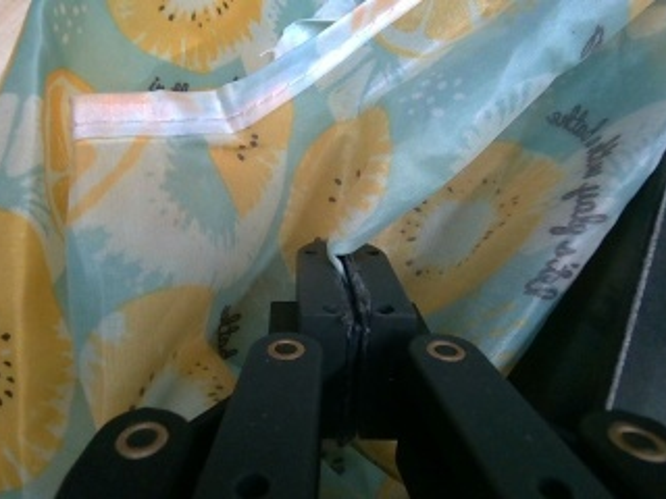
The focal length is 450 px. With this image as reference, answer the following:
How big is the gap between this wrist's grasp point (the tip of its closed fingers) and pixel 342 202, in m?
0.024

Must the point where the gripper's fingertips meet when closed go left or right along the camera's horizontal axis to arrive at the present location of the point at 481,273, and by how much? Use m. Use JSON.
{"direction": "right", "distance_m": 0.030}

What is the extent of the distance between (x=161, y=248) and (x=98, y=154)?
0.071ft

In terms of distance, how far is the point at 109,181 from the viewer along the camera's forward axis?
0.271 ft

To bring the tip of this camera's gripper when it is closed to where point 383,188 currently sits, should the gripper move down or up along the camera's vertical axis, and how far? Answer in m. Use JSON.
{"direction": "up", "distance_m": 0.020}

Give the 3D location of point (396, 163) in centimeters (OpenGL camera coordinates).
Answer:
(1.3, 1.8, -9.7)

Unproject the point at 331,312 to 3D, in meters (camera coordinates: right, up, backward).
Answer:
(0.000, -0.011, -0.079)

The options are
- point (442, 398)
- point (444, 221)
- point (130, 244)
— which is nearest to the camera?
point (442, 398)

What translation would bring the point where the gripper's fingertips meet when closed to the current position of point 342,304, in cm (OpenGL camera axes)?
(0.1, -0.2, 3.3)

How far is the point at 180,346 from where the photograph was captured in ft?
0.288

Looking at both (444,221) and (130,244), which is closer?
(130,244)

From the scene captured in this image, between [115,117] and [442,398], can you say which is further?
[115,117]

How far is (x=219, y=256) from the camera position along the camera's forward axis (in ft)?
0.297

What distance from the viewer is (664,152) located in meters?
0.095

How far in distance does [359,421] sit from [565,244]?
2.02 inches

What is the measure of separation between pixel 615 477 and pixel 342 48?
0.296ft

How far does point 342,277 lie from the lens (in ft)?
0.298

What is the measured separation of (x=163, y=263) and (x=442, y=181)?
60 millimetres

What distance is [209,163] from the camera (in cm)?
9.2

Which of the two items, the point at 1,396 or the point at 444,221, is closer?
the point at 1,396

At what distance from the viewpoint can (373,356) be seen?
3.09 inches

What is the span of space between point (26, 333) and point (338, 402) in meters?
0.055

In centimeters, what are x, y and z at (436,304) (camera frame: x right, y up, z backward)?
(2.2, -1.2, -9.7)

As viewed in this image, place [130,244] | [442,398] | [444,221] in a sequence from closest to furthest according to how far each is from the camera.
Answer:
[442,398]
[130,244]
[444,221]

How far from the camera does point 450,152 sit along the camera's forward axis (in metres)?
0.097

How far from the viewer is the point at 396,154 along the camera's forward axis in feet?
0.319
